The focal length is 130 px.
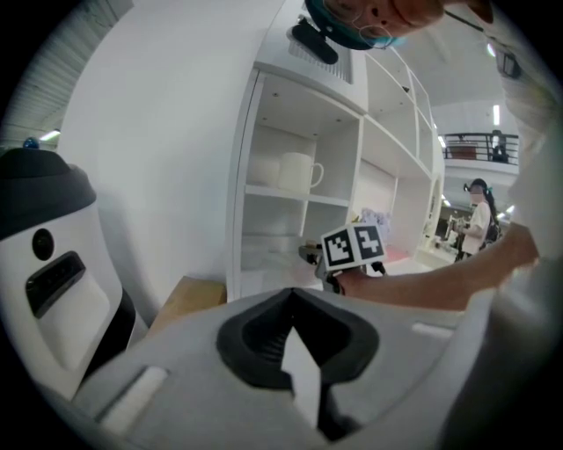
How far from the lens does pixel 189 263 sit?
0.445 m

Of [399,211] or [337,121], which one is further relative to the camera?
[399,211]

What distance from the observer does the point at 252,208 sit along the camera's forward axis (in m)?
0.465

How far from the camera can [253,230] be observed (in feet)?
1.589

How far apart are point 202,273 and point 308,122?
26.48 inches

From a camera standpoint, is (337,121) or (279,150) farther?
(279,150)

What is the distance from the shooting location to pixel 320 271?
250mm

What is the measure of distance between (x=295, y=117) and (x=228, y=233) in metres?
0.381

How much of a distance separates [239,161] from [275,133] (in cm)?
31.1

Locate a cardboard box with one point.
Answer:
(185, 299)

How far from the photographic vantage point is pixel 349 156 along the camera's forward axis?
323mm

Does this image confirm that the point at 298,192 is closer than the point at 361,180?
Yes

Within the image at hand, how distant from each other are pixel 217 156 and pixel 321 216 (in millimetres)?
414

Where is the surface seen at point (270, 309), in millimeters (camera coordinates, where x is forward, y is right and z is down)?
(73, -9, 53)

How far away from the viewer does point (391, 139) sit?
0.344 m

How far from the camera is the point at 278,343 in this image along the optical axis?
3.08 inches

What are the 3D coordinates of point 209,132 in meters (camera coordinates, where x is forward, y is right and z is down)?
(0.371, -0.264, -0.323)

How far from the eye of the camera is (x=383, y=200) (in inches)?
29.16
